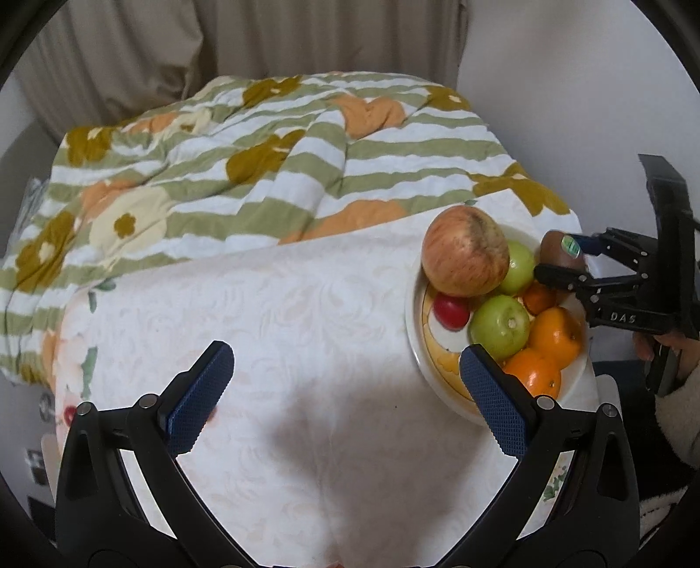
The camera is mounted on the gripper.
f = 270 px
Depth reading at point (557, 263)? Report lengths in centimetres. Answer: 18.0 centimeters
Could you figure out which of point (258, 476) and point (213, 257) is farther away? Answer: Point (213, 257)
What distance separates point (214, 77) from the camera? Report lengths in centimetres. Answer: 87.6 centimeters
